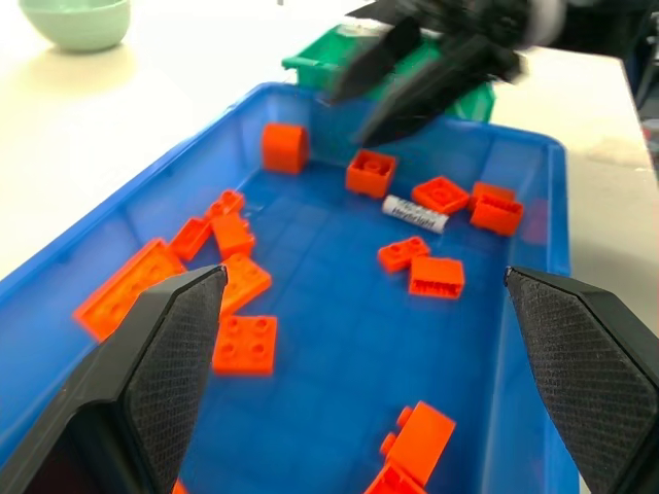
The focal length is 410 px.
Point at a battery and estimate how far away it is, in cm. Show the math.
Position in the image: (415, 215)
Endpoints: (383, 202), (444, 225)
Apparent span = √((444 - 383)² + (225 - 202)²) = 65 px
True span ≈ 4.5 cm
Depth = focal length × true span / apparent span = 410 × 4.5 / 65 = 28.4 cm
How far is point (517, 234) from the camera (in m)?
0.270
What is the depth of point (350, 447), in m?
0.182
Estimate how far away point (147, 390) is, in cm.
6.2
